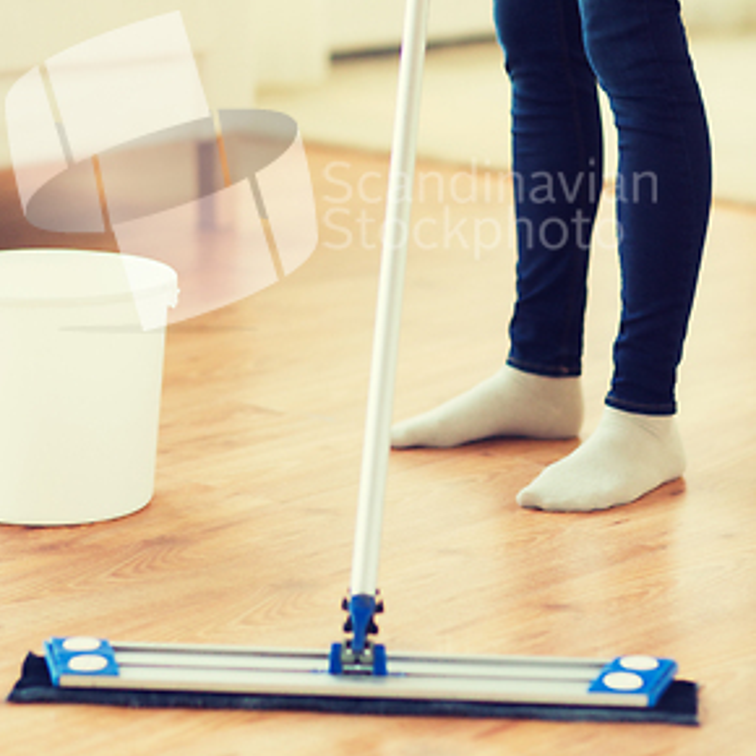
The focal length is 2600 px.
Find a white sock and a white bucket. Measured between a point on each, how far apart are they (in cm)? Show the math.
White sock: pixel (499, 413), depth ≈ 293.3 cm
White bucket: pixel (48, 381), depth ≈ 262.9 cm
Offset across the image ≈ 48.1 cm
Depth offset = 293.3 - 262.9 = 30.4 cm
Total distance = √(offset across the image² + depth offset²) = √(48.1² + 30.4²) = 56.9 cm
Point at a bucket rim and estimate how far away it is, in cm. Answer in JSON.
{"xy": [43, 301], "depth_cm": 259.4}
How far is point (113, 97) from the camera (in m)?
3.745
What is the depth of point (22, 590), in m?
2.528
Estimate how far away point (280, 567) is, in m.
2.587
